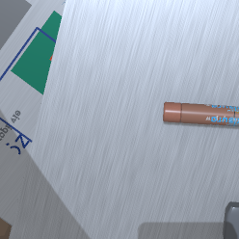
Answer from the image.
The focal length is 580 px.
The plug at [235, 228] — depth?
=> The depth is 46.4 centimetres.
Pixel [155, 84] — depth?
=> The depth is 45.9 centimetres.
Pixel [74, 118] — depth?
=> The depth is 46.9 centimetres.
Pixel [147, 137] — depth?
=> The depth is 46.9 centimetres.
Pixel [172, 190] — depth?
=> The depth is 47.7 centimetres.
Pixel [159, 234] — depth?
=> The depth is 48.7 centimetres.
